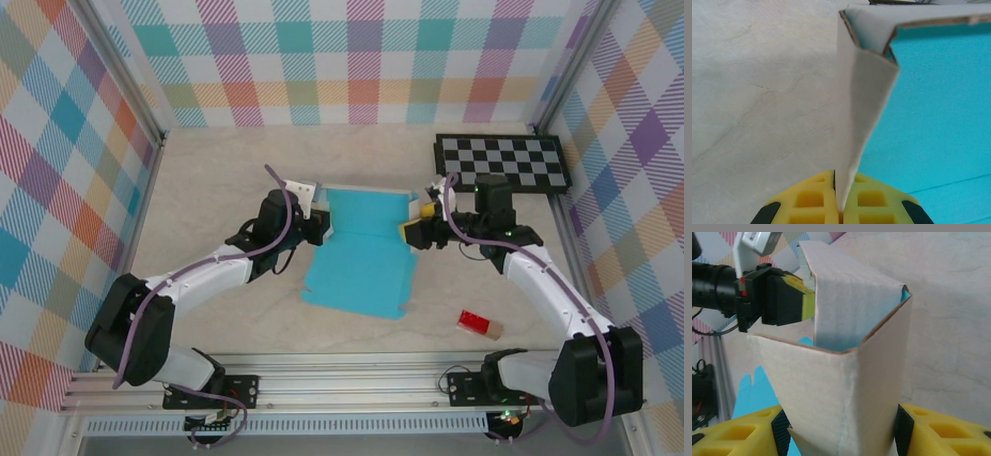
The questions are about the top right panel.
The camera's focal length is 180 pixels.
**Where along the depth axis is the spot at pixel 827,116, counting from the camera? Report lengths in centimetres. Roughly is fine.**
29 cm.

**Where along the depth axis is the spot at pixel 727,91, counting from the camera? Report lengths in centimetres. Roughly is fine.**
25 cm.

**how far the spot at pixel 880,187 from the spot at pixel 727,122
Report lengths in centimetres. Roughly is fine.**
23 cm.

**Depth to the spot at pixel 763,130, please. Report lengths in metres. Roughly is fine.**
0.24 m.

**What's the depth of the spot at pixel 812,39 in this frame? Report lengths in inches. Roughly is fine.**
14 in.

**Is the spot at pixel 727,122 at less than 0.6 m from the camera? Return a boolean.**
True

